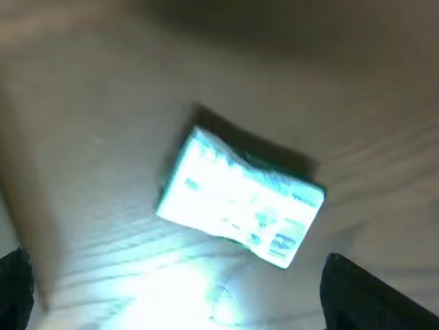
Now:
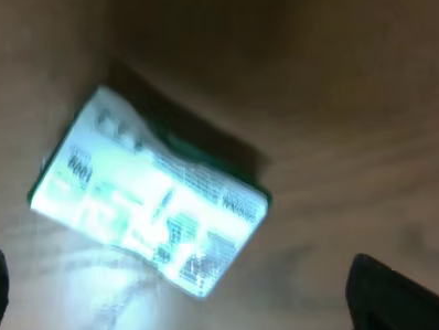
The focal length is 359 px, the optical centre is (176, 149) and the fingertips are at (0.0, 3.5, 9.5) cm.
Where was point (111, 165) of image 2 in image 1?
[212, 178]
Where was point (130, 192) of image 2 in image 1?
[227, 196]
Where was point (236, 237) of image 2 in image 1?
[305, 220]
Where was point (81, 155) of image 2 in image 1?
[191, 174]
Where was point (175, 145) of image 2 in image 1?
[252, 160]
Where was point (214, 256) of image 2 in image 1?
[291, 235]
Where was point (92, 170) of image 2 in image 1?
[200, 184]
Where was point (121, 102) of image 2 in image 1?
[212, 135]
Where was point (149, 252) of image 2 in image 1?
[244, 238]
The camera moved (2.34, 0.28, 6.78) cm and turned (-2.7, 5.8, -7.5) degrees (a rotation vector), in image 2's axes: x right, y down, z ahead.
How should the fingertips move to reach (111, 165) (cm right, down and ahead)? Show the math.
Match in image 1: (212, 178)
Lens distortion: small
Without the rotation = (212, 178) rotated by (2.7, -5.8, 7.5) degrees = (173, 163)
Parallax in x = 173 - 111 = 62 px
Pixels from centre = 173 - 176 = -3 px
Depth = (focal length * move right - pixels from centre * move ahead) / parallax = (359 * 2.34 - (-3) * 6.78) / 62 = (840.06 - (-20.34)) / 62 = 860.4 / 62 = 13.9 cm
Right of the camera = (x - centre x) * depth / focal length = (111 - 176) * 13.9 / 359 = -2.5 cm
Down from the camera = (y - centre y) * depth / focal length = (165 - 149) * 13.9 / 359 = 0.6 cm
Offset = (right, down, depth) - fingertips = (-2.5, 0.6, 13.9) - (0.0, 3.5, 9.5) = (-2.5, -2.9, 4.4) cm
Between the fingers? no
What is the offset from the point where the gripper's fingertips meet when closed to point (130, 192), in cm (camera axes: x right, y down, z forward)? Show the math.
Match in image 1: (227, 196)
Lens distortion: small
Without the rotation = (227, 196) rotated by (2.7, -5.8, 7.5) degrees = (185, 182)
Parallax in x = 185 - 130 = 55 px
Pixels from centre = 185 - 176 = 9 px
Depth = (focal length * move right - pixels from centre * move ahead) / parallax = (359 * 2.34 - 9 * 6.78) / 55 = (840.06 - 61.02) / 55 = 779.04 / 55 = 14.2 cm
Right of the camera = (x - centre x) * depth / focal length = (130 - 176) * 14.2 / 359 = -1.8 cm
Down from the camera = (y - centre y) * depth / focal length = (192 - 149) * 14.2 / 359 = 1.7 cm
Offset = (right, down, depth) - fingertips = (-1.8, 1.7, 14.2) - (0.0, 3.5, 9.5) = (-1.8, -1.8, 4.7) cm
Between the fingers? no
